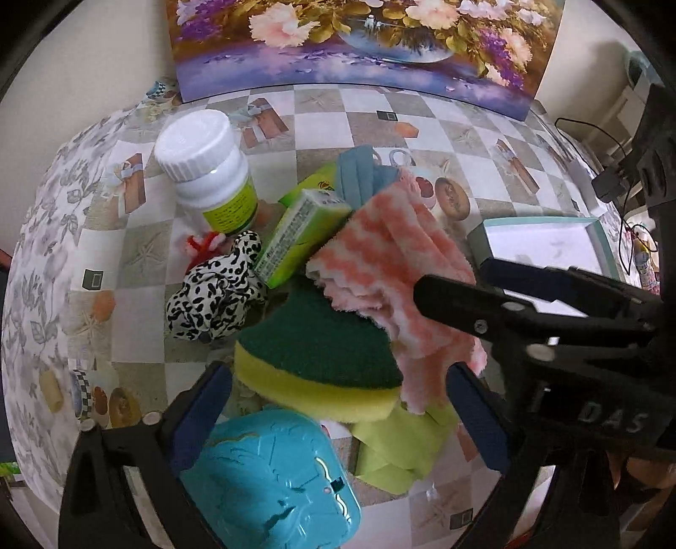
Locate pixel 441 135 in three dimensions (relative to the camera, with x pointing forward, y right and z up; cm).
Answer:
(26.6, 13.2, 19.5)

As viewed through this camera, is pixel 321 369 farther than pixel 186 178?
No

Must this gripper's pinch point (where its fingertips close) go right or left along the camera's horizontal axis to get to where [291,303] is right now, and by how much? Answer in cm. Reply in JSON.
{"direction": "left", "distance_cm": 2.5}

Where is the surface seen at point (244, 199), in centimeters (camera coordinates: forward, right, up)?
(17.0, -6.6, 6.5)

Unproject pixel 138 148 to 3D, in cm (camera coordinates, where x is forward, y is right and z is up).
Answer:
(22.3, -25.6, 18.3)

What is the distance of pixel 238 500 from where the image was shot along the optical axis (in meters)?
0.08

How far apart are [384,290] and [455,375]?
0.185 feet

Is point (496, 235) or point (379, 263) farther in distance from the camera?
point (496, 235)

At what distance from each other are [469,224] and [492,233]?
26mm

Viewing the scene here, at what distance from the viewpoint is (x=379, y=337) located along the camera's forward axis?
0.419ft

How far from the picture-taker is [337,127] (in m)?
0.25

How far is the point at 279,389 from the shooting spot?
10.3 cm

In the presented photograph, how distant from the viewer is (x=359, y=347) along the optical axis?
11.8cm

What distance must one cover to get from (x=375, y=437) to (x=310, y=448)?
87mm

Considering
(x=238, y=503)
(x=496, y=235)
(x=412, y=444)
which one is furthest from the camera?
(x=496, y=235)

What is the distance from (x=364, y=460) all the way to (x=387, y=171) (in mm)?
213

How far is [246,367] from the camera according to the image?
0.11 meters

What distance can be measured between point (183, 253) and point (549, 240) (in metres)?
0.40

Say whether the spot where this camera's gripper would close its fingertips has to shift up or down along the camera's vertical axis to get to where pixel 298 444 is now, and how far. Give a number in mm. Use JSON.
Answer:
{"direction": "down", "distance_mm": 29}

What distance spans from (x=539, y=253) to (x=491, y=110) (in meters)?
0.29

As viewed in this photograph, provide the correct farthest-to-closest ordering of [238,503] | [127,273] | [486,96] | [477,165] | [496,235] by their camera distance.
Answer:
[486,96]
[477,165]
[496,235]
[127,273]
[238,503]

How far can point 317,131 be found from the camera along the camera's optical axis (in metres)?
0.25

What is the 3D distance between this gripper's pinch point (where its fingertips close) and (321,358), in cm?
2.5

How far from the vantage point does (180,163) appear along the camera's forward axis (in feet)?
0.36

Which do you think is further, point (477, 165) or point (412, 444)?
point (477, 165)

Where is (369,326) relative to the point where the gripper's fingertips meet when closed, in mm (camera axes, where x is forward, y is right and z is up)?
(3, 17, 16)

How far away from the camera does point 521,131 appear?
0.31 meters
